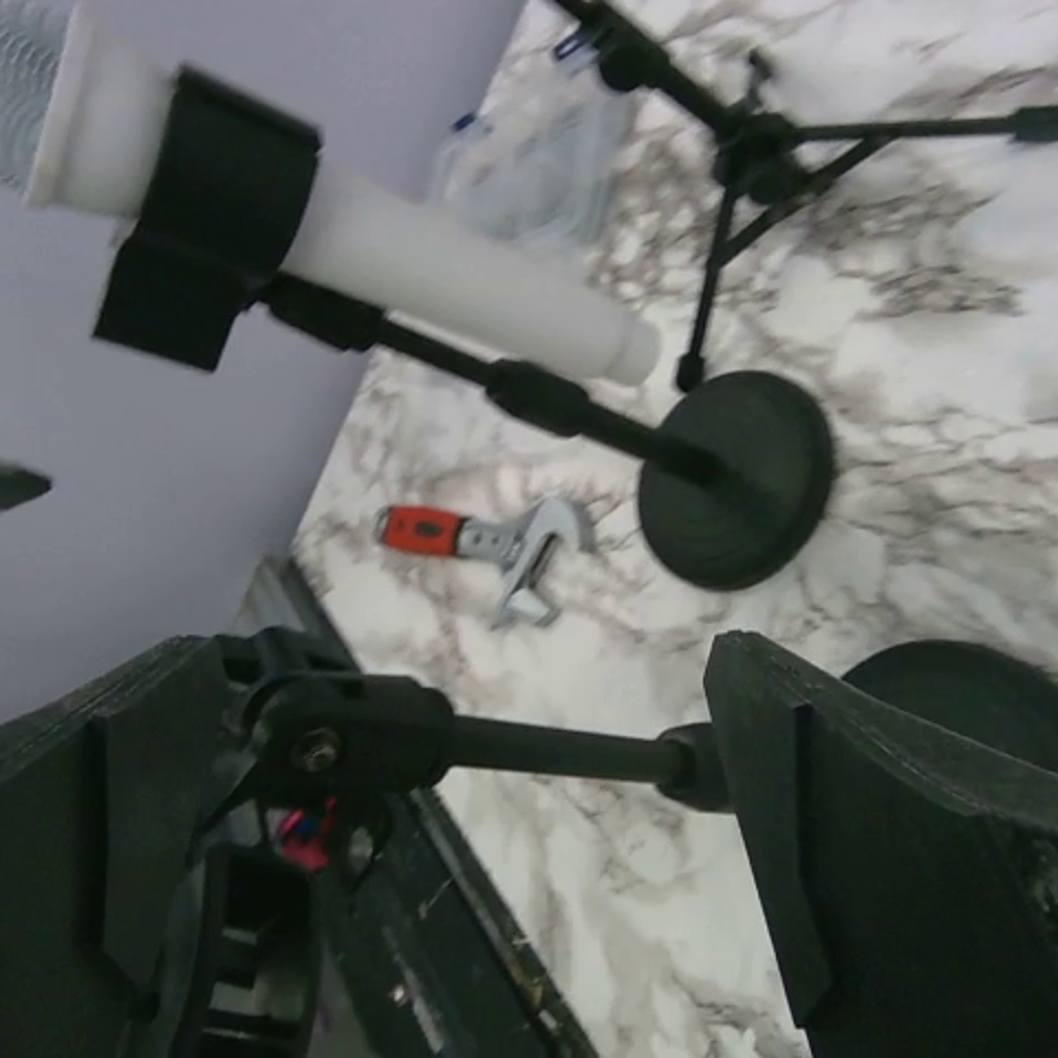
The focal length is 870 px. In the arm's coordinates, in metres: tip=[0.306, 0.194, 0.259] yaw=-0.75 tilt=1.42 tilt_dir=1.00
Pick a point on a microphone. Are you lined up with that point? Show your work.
Microphone: pixel (16, 89)
Going straight down, the gripper lands at: (1044, 794)
Gap right in the image ~ -0.058 m
Gap up in the image ~ 0.133 m
Image right, in the arm's axes = (cos(yaw), sin(yaw)) = (cos(-0.75), sin(-0.75)) = (0.732, -0.682)
Image up, in the arm's axes = (-sin(yaw), cos(yaw)) = (0.682, 0.732)
Move = gap right * image right + gap up * image up = -0.058 * (0.732, -0.682) + 0.133 * (0.682, 0.732) = (0.048, 0.137) m
Target = tip + move = (0.306, 0.194) + (0.048, 0.137) = (0.354, 0.331) m
Distance to move = sqrt(0.048**2 + 0.137**2) = 0.145 m
Lined up (within 0.02 m)? 0.145 >= 0.02, so no
